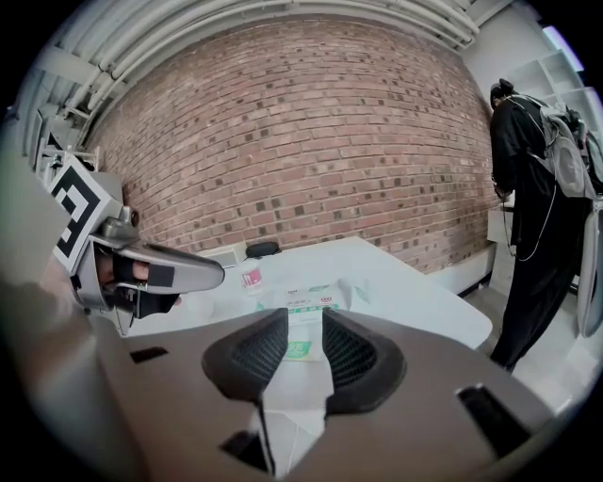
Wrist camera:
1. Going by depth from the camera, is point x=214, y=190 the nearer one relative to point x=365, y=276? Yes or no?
No
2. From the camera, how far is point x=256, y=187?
Roughly 63.1 centimeters.
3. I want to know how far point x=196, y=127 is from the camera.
Around 54.5 centimeters.
